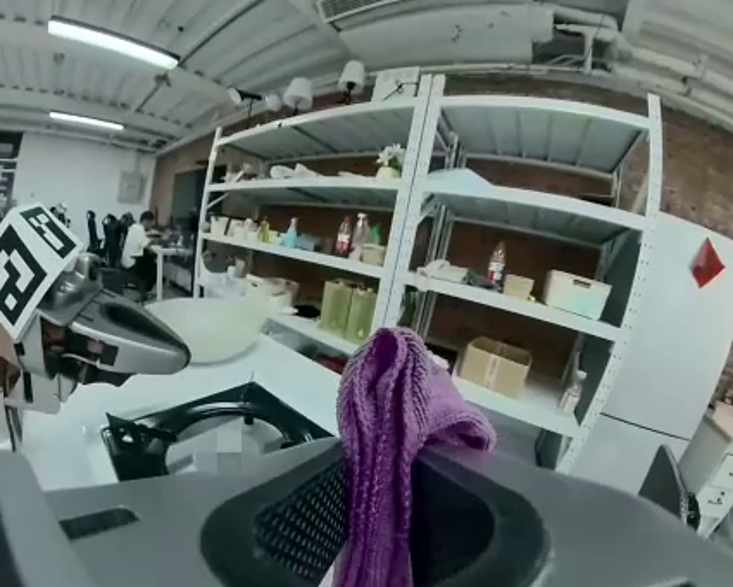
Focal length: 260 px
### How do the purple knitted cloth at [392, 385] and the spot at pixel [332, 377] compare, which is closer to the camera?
Going with the purple knitted cloth at [392, 385].

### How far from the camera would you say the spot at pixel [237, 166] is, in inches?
88.1 in.

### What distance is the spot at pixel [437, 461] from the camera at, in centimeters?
Looks like 7.7 cm.

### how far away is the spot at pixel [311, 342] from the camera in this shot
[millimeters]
Estimated at 2017 mm.

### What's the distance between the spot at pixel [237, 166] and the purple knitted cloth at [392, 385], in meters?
My estimate is 2.769 m.

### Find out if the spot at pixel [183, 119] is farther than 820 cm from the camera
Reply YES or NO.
NO

